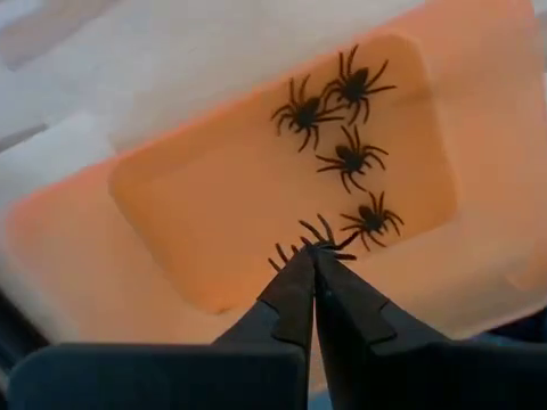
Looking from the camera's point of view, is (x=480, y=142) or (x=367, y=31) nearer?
(x=367, y=31)

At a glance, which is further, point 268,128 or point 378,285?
point 378,285

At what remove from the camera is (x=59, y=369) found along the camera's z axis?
34mm

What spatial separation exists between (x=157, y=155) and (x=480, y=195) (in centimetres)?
17.5

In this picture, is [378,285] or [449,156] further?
[378,285]

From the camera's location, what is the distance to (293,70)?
17.3 cm

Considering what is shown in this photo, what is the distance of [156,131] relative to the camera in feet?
0.60

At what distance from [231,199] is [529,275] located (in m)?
0.19

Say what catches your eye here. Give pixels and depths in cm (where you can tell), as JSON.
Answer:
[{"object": "black spider", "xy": [323, 244]}, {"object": "orange tray", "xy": [199, 228], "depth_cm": 20.4}]

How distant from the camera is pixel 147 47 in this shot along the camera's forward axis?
0.17 meters

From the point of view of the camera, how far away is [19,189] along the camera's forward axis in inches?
7.65

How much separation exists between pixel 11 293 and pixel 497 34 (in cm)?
29.5

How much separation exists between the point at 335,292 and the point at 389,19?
0.456 ft

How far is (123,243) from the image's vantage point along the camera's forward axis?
206 millimetres

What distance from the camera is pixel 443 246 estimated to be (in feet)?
0.71

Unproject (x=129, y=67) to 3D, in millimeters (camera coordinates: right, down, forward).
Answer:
(-66, -63, 171)

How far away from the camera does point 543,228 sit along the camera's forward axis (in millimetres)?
213

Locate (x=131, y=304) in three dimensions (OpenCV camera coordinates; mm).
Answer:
(-87, 61, 226)
